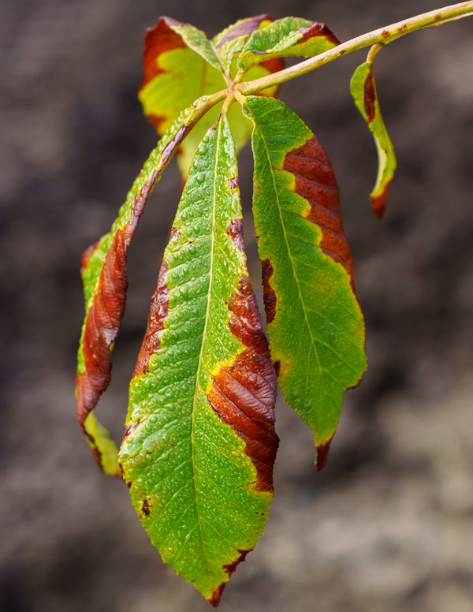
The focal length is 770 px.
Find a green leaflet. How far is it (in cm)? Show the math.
Location: (202, 388)
Opposite edges: (199, 589), (222, 120)
Size in pixels = √((222 - 199)² + (589 - 120)²) = 470 px
Physical size ≈ 13.0 cm
Distance from the camera = focal length · physical size / size in pixels = 770 · 13.0 / 470 = 21.3 cm
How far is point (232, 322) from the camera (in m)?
0.209
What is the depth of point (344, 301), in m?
0.232
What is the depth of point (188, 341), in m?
0.215
